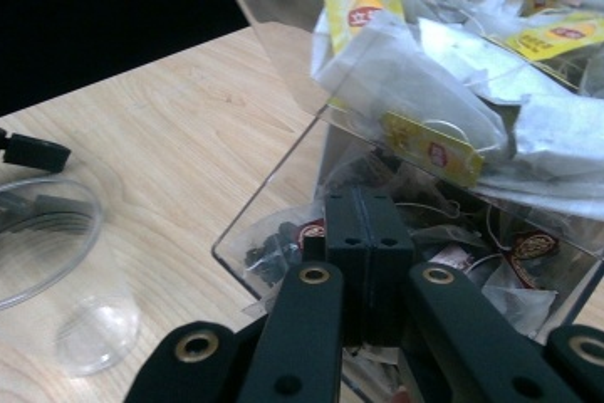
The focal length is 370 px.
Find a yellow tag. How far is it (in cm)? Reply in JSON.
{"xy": [423, 146], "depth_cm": 11.3}
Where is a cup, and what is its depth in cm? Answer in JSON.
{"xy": [47, 299], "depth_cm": 14.0}
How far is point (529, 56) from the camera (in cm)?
9.2
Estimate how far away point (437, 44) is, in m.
0.09
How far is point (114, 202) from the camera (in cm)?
29.0
